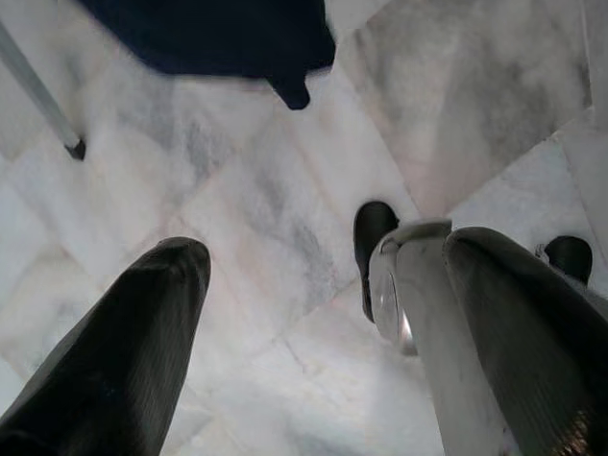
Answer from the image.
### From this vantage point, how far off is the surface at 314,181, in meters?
Around 0.622 m.

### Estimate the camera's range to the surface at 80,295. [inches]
Around 27.3 in.

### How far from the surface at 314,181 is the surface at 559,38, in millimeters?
Around 412 mm.

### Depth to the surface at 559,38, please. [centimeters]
Around 56.4 cm.

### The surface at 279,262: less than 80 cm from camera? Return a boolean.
True

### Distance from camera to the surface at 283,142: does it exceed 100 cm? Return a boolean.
False

